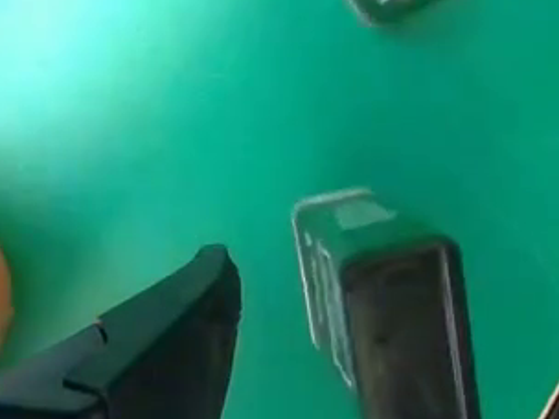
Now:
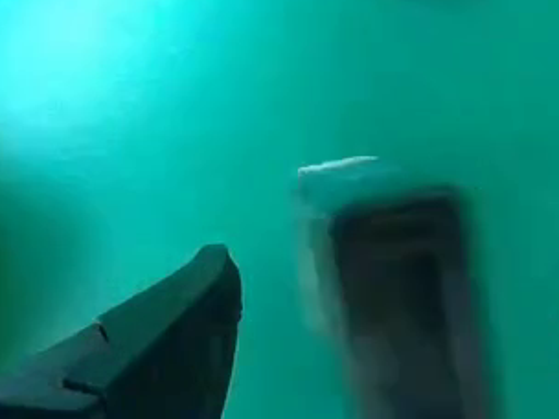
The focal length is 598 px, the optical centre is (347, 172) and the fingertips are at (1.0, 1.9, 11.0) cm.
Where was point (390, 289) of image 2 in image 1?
[391, 322]
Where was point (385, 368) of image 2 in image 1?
[386, 387]
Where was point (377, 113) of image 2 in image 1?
[371, 149]
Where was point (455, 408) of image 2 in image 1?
out of view
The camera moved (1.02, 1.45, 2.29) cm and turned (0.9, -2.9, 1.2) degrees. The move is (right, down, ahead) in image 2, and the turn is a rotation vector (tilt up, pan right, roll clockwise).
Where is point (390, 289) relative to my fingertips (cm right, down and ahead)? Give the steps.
Same point in image 1: (391, 322)
Lens distortion: small
With the camera's turn undone = (391, 322) rotated by (-0.9, 2.9, -1.2) degrees = (425, 332)
Shift in y = 332 - 289 = 43 px
Pixels from centre = 332 - 172 = 160 px
Depth = (focal length · move down - pixels from centre · move ahead) / shift = (598 · 1.45 - 160 · 2.29) / 43 = (867.1 - 366.4) / 43 = 500.7 / 43 = 11.6 cm
Right of the camera = (x - centre x) · depth / focal length = (390 - 347) · 11.6 / 598 = 0.8 cm
Down from the camera = (y - centre y) · depth / focal length = (289 - 172) · 11.6 / 598 = 2.3 cm
From the fingertips = (right, down, depth) - fingertips = (0.8, 2.3, 11.6) - (1.0, 1.9, 11.0) = (-0.2, 0.4, 0.6) cm
If I closed now, would that point be between the fingertips? maybe
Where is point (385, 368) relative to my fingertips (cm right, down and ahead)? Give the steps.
Same point in image 1: (386, 387)
Lens distortion: small
With the camera's turn undone = (386, 387) rotated by (-0.9, 2.9, -1.2) degrees = (421, 398)
Shift in x = 421 - 385 = 36 px
Pixels from centre = 421 - 347 = 74 px
Depth = (focal length · move right - pixels from centre · move ahead) / shift = (598 · 1.02 - 74 · 2.29) / 36 = (609.96 - 169.46) / 36 = 440.5 / 36 = 12.2 cm
Right of the camera = (x - centre x) · depth / focal length = (385 - 347) · 12.2 / 598 = 0.8 cm
Down from the camera = (y - centre y) · depth / focal length = (368 - 172) · 12.2 / 598 = 4.0 cm
From the fingertips = (right, down, depth) - fingertips = (0.8, 4.0, 12.2) - (1.0, 1.9, 11.0) = (-0.2, 2.1, 1.2) cm
If I closed now, would that point be between the fingertips? no
